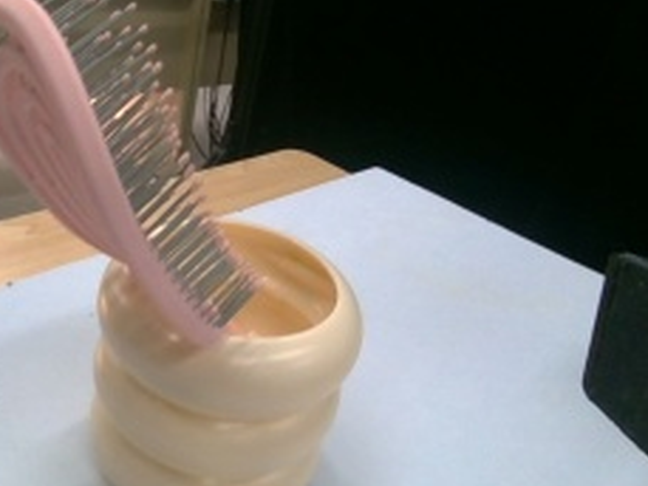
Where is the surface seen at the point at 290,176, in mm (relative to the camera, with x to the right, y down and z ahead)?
(-35, -65, 604)

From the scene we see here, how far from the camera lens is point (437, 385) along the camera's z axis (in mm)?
366

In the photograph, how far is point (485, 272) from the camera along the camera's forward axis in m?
0.493

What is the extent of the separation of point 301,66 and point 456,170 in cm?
43.8

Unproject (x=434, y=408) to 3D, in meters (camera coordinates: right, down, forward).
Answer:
(0.059, 0.091, 0.349)

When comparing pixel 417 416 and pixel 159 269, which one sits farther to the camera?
pixel 417 416

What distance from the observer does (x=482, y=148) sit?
122.3 centimetres

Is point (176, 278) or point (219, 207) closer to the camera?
point (176, 278)

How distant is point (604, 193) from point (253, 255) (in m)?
0.987

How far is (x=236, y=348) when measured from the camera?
0.200 m

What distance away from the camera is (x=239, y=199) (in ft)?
1.752

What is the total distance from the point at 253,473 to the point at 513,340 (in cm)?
24.7

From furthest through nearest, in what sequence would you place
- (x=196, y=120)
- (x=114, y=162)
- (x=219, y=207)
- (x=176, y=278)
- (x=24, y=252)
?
(x=196, y=120) → (x=219, y=207) → (x=24, y=252) → (x=176, y=278) → (x=114, y=162)

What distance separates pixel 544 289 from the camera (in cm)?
49.1

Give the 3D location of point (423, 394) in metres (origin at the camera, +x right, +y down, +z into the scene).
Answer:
(0.054, 0.085, 0.356)

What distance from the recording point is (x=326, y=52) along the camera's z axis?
1375 millimetres

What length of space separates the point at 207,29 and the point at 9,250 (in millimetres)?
1492

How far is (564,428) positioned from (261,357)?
229 mm

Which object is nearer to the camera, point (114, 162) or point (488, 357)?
point (114, 162)

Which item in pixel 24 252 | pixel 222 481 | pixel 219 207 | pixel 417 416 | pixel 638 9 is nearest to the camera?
pixel 222 481

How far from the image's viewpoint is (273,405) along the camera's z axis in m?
0.209

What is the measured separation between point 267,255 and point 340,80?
1.158 m

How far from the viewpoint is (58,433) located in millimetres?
263
